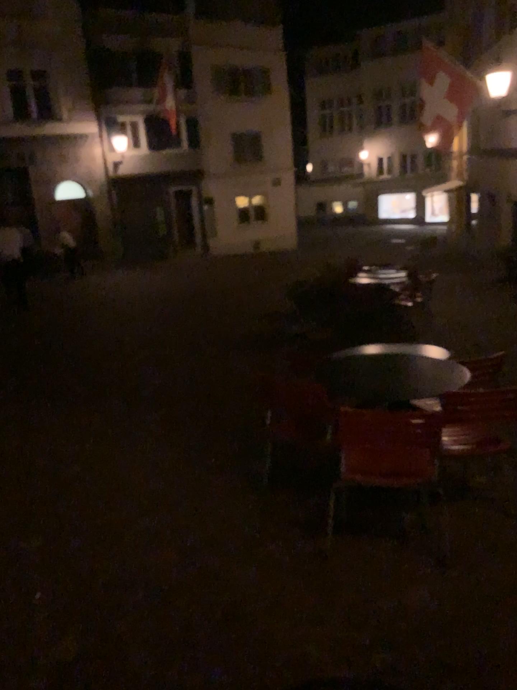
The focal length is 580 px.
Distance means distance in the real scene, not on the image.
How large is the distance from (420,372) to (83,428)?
8.90ft

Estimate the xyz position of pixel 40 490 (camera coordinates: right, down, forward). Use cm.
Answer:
(-130, 92, 349)

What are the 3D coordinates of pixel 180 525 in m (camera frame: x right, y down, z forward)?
(-0.40, 0.99, 3.05)

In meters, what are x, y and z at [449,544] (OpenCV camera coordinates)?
(0.92, 0.99, 2.78)

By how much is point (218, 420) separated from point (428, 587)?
2414 millimetres

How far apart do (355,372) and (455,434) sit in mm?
583

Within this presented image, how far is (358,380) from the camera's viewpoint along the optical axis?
10.0 feet

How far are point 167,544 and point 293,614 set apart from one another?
0.81m

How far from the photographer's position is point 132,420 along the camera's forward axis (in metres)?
4.64

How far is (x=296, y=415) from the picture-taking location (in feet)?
10.2

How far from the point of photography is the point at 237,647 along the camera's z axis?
7.09ft

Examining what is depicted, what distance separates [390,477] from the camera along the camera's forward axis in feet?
9.08

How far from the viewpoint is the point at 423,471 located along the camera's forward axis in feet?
8.81

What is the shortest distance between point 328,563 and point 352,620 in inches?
15.3

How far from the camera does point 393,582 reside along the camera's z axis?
98.8 inches

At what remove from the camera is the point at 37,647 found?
86.8 inches

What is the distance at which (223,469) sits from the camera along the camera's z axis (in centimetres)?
375

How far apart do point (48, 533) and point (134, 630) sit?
3.15ft
